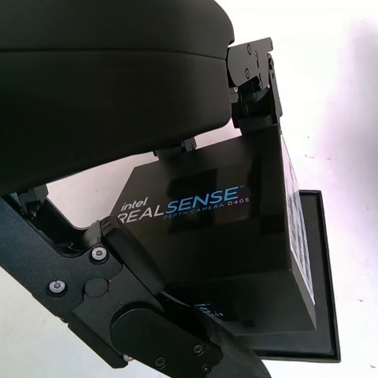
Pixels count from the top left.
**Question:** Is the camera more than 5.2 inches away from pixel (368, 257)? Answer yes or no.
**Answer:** Yes

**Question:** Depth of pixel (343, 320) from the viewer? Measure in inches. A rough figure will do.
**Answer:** 7 inches.

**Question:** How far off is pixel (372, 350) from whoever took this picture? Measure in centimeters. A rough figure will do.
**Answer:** The camera is 17 centimeters from pixel (372, 350).

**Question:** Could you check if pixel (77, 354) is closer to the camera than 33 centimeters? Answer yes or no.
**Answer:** Yes

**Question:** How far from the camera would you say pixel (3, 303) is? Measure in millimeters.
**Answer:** 210 millimeters from the camera.

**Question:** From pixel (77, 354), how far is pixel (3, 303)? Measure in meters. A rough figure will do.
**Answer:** Around 0.06 meters, point to point.

